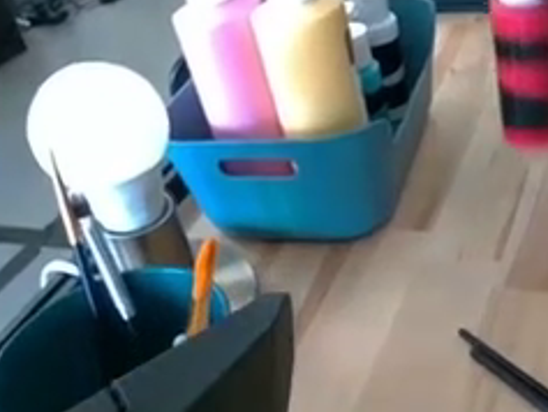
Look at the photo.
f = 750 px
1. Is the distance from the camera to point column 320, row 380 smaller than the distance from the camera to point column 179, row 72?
Yep
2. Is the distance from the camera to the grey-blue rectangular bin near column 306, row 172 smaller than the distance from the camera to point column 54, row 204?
Yep
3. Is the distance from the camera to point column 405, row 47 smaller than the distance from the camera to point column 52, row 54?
Yep
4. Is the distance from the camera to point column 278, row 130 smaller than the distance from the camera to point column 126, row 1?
Yep
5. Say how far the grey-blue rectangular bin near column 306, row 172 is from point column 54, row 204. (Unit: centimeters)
It comes to 215.0 cm.
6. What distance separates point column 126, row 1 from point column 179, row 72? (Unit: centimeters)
approx 358.0 cm
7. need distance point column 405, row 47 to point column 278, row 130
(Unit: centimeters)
Just about 14.5 cm.
